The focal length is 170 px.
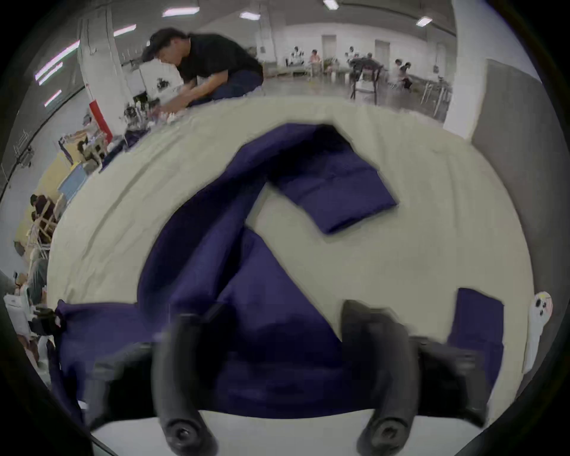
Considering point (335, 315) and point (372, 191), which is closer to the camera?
point (335, 315)

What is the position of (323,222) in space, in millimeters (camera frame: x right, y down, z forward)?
(33, -5, 140)

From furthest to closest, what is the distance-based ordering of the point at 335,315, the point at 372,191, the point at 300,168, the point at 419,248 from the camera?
the point at 300,168 > the point at 372,191 > the point at 419,248 > the point at 335,315

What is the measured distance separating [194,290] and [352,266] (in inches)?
4.56

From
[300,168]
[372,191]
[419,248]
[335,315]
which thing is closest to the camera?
[335,315]

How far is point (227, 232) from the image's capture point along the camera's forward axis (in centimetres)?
12.6

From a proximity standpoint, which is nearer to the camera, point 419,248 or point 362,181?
point 419,248

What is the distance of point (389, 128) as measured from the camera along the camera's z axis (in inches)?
10.28

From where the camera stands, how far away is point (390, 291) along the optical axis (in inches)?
4.06

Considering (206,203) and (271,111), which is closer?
(206,203)

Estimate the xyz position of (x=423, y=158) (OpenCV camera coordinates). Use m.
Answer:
(0.223, -0.112, 0.196)

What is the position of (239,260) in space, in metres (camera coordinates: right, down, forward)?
(-0.034, 0.024, 0.121)

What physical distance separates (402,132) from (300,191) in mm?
286

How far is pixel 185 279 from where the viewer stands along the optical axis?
4.17 inches

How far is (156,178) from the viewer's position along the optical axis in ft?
0.75

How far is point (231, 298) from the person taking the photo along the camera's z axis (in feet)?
0.33

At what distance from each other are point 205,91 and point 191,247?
40.07 inches

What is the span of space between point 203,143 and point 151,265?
0.26 metres

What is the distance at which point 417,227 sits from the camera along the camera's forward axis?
13.0cm

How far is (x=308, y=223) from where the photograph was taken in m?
0.14

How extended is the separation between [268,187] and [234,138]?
16.3cm

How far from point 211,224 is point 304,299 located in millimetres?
93

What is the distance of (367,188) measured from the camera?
6.11 inches
